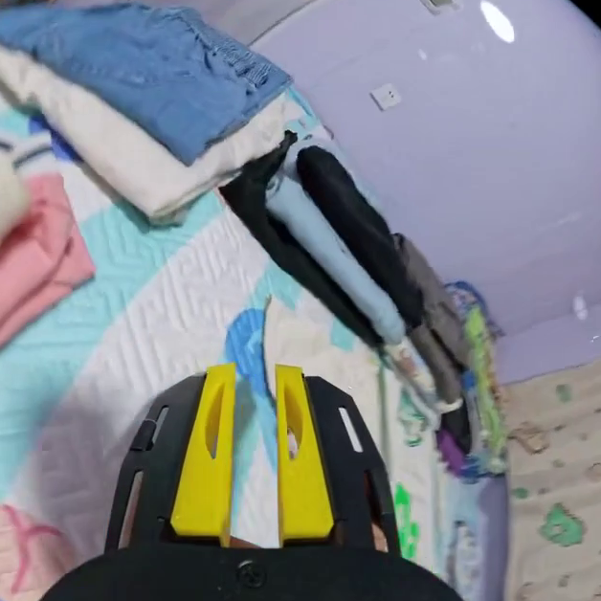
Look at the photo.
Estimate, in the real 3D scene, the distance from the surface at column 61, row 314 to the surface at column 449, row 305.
Estimated: 0.758 m.

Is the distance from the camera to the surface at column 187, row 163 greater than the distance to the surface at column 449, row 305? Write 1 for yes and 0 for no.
0

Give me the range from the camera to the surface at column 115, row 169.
Looks like 0.155 m.

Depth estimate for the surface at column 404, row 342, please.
I'd say 0.478 m.

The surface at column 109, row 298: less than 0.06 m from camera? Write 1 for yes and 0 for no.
0

